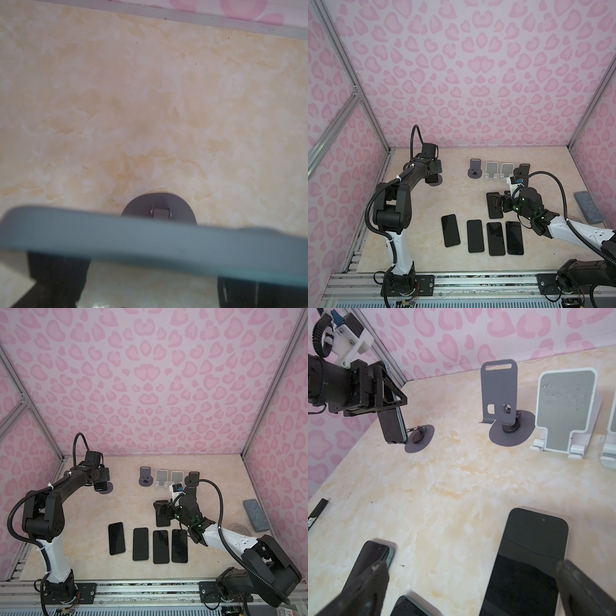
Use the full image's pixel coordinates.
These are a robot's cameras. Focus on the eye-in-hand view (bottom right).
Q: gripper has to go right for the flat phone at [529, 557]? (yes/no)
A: Yes.
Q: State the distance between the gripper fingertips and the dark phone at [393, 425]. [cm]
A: 35.3 cm.
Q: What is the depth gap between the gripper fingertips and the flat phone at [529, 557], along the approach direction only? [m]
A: 0.077 m.
